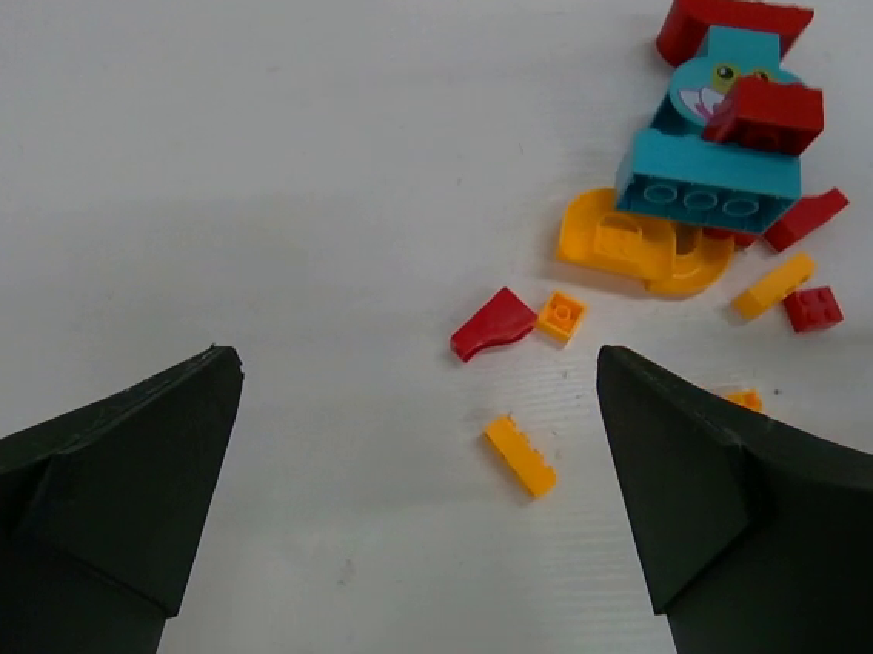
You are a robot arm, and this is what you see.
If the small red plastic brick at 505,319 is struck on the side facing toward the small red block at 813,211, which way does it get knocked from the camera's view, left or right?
left
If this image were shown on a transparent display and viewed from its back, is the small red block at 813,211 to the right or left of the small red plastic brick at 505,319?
left
